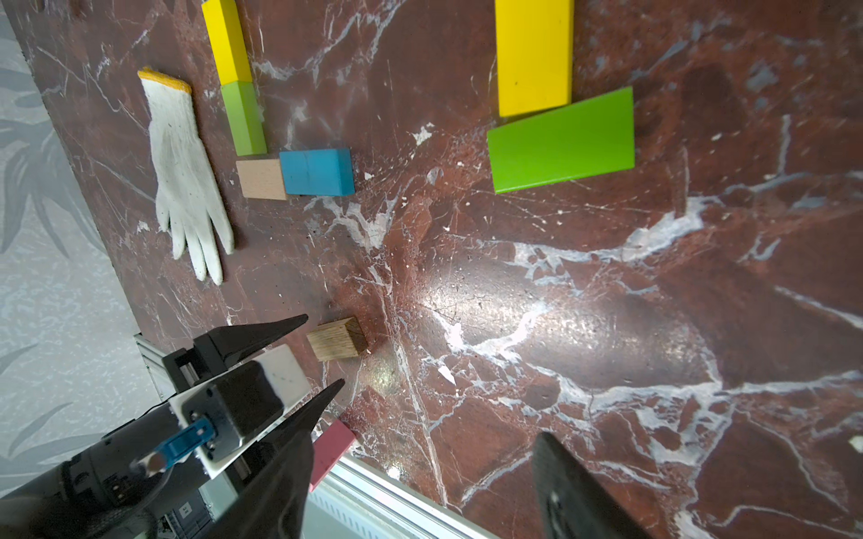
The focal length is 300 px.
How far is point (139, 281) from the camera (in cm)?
52.9
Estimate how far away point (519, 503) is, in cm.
24.1
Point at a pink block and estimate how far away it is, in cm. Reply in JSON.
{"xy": [331, 444], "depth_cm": 31.8}
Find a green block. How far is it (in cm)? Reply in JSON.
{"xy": [560, 139], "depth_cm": 13.7}
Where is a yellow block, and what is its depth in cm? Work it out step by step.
Position in the image: (531, 56)
Opposite edges: (496, 59), (572, 59)
Apparent size = 572 − 496 = 76 px
Physical size ≈ 3.2 cm
Depth = focal length × physical size / apparent size = 300 × 3.2 / 76 = 12.6 cm
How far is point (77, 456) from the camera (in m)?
0.17
